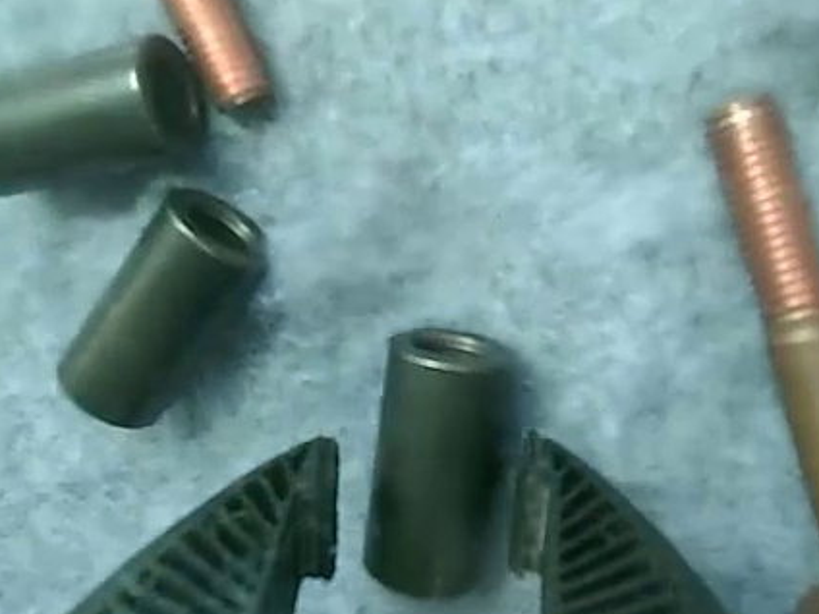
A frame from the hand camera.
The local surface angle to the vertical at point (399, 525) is 87°.
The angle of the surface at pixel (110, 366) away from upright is 87°.
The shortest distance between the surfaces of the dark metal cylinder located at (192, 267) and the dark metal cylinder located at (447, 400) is 0.02 m.
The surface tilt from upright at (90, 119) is 80°.
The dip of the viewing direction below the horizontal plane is 70°.
